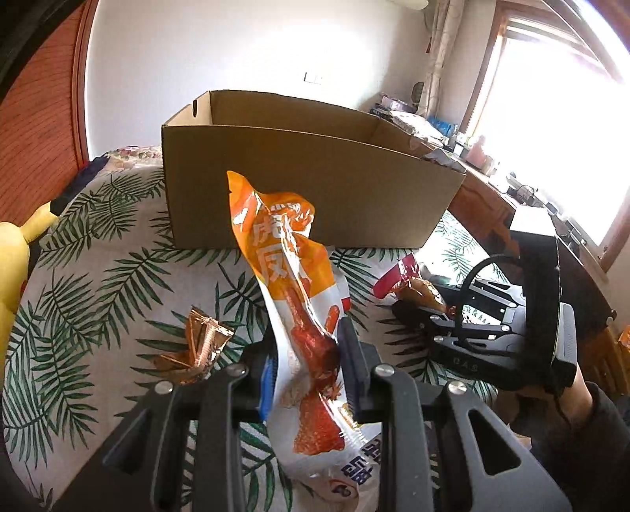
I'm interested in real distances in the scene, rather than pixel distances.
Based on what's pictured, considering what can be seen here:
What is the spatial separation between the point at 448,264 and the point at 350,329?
0.263 meters

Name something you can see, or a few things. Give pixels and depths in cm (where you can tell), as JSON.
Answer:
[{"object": "leaf-print cloth", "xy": [99, 282]}, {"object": "orange snack packet", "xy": [292, 276], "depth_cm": 11.6}, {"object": "open cardboard box", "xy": [298, 189]}, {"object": "crumpled copper wrapper", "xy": [196, 345], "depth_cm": 13.4}]

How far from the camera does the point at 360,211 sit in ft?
0.757

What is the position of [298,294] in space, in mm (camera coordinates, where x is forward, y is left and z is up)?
(115, 7, -15)

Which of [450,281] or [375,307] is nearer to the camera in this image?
[375,307]

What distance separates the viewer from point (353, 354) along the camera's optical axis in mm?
89

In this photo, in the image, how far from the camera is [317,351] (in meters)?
0.107

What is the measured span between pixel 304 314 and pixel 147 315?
13.3 cm

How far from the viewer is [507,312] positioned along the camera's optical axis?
150 mm

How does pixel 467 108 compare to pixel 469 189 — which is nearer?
pixel 469 189

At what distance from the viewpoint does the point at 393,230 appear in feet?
0.874

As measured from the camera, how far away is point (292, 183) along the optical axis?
0.188 metres

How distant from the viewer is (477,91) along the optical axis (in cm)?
115.5

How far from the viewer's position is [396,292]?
20.8 centimetres

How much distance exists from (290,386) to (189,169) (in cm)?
16.0

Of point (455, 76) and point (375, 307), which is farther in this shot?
point (455, 76)

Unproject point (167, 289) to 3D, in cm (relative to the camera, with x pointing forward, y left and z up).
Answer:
(17.6, 12.2, -2.3)

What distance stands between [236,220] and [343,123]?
0.347m
